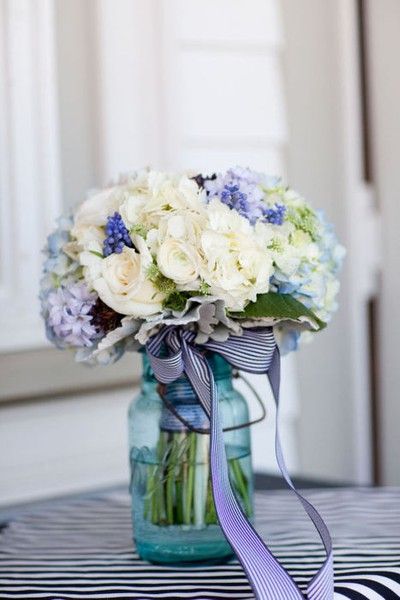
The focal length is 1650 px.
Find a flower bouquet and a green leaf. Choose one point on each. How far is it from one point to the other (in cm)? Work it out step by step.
Flower bouquet: at (191, 315), depth ≈ 129.7 cm
Green leaf: at (278, 309), depth ≈ 130.5 cm
Difference across the image ≈ 6.9 cm
Depth difference = 130.5 − 129.7 = 0.8 cm
Distance = √(difference across the image² + depth difference²) = √(6.9² + 0.8²) = 6.9 cm
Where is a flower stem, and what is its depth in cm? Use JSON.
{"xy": [190, 479], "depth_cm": 136.6}
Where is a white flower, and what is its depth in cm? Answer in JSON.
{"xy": [234, 258], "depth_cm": 129.1}
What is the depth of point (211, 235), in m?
1.286
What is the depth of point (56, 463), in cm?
182.4
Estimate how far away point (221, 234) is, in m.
1.291
